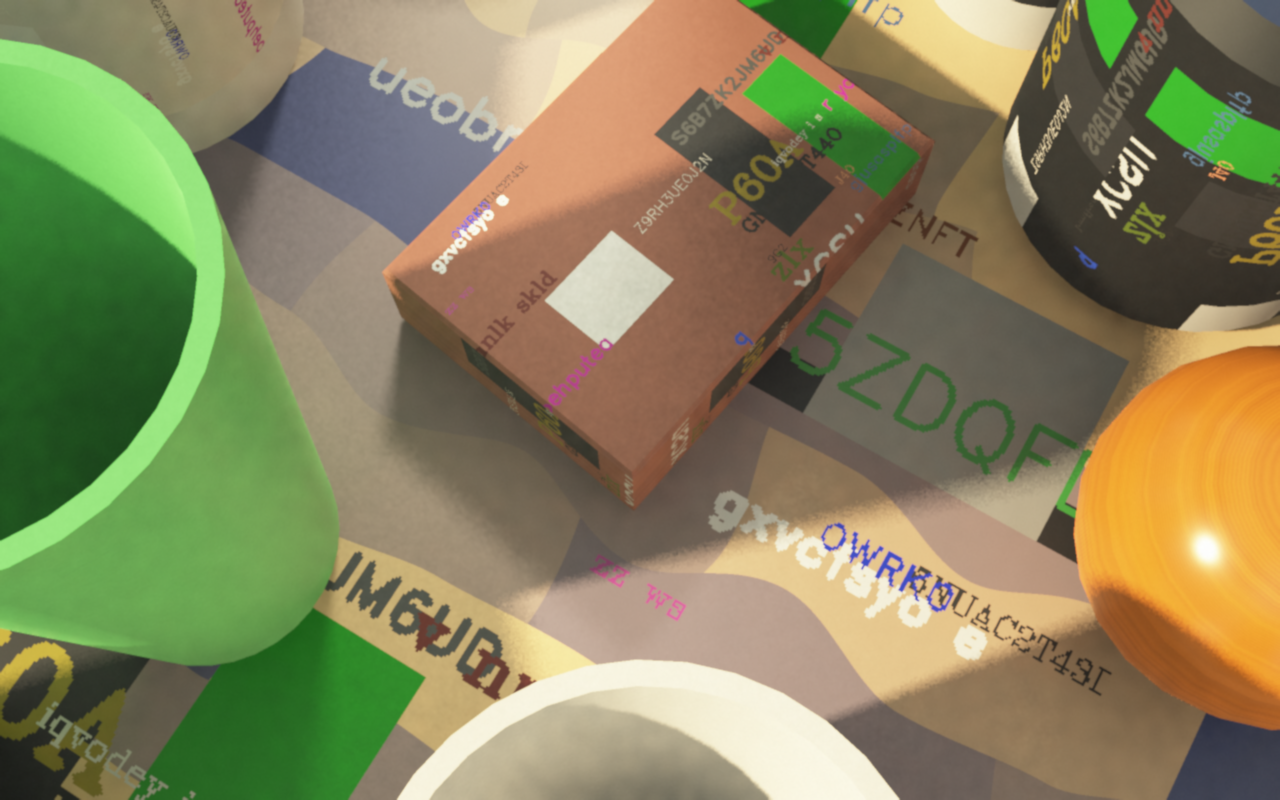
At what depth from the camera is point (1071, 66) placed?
236mm

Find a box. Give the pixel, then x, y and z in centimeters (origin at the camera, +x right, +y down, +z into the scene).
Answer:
[658, 234], at (0.3, -3.0, 25.8)

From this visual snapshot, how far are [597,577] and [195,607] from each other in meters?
0.079

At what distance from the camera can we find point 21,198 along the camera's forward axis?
19.4 centimetres

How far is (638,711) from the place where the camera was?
0.582 ft

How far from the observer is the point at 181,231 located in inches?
7.44

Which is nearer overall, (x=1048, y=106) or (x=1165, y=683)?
(x=1165, y=683)

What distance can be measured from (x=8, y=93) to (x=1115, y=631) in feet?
0.584

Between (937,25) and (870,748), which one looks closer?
(870,748)

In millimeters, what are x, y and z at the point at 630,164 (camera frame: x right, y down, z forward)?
(-2, -43, 262)

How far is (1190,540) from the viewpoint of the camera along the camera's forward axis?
0.695 feet

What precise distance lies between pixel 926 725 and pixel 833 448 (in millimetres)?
52

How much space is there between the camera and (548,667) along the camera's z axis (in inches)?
10.03

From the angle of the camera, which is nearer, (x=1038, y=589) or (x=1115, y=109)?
(x=1115, y=109)

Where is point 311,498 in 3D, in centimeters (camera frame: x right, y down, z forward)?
(-5.2, 1.6, 22.8)

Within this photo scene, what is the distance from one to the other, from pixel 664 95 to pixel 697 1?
2.1 centimetres

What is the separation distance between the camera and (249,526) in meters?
0.196

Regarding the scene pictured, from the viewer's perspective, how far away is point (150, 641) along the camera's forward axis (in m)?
0.212
